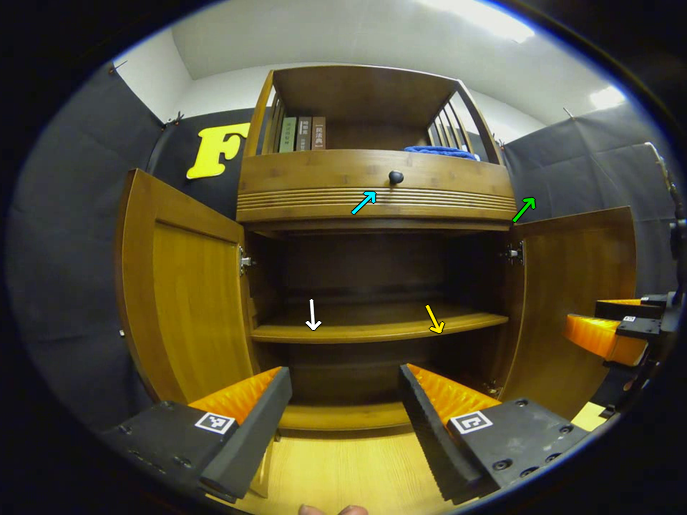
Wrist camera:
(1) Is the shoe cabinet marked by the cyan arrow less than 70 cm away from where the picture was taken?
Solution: Yes
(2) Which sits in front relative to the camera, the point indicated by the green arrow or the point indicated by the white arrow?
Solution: The point indicated by the white arrow
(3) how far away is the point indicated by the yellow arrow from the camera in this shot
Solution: 38.7 cm
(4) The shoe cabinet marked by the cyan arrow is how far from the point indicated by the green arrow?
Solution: 112.5 cm
